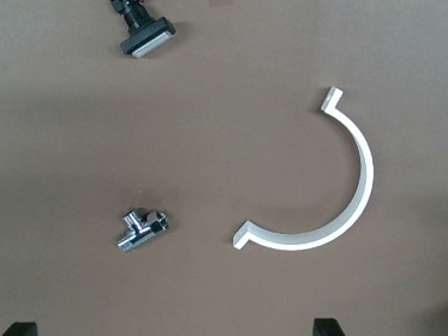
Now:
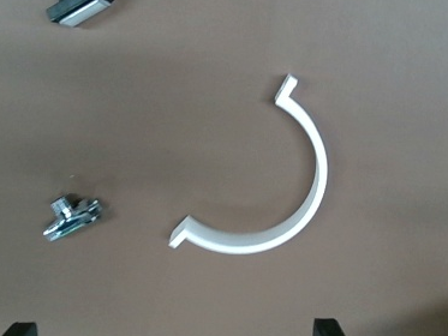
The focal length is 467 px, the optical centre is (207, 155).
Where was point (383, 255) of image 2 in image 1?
[426, 243]
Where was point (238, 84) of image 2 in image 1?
[288, 98]
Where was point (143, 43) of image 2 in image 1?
[202, 68]
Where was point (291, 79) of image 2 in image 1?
[337, 91]
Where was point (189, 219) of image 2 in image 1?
[248, 222]
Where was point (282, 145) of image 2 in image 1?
[330, 150]
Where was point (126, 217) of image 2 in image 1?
[191, 226]
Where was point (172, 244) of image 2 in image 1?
[236, 246]
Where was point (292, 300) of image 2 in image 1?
[346, 292]
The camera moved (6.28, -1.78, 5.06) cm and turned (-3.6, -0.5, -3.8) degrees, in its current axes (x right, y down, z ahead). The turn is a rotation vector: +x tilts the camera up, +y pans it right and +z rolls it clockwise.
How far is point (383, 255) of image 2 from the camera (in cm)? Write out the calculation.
In image 1: (426, 243)
Lens distortion: small
Corrected for the turn = (426, 243) rotated by (3.6, 0.5, 3.8) degrees = (423, 228)
Shift in x = 423 − 383 = 40 px
Pixels from centre = 423 − 207 = 216 px
Depth = (focal length × move right − pixels from centre × move ahead) ÷ shift = (467 × 6.28 − 216 × 5.06) ÷ 40 = (2932.76 − 1092.96) ÷ 40 = 1839.8 ÷ 40 = 46.0 cm
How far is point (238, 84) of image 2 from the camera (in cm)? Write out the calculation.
In image 1: (288, 98)
Lens distortion: small
Corrected for the turn = (288, 98) rotated by (3.6, 0.5, 3.8) degrees = (298, 74)
Shift in x = 298 − 238 = 60 px
Pixels from centre = 298 − 207 = 91 px
Depth = (focal length × move right − pixels from centre × move ahead) ÷ shift = (467 × 6.28 − 91 × 5.06) ÷ 60 = (2932.76 − 460.46) ÷ 60 = 2472.3 ÷ 60 = 41.2 cm
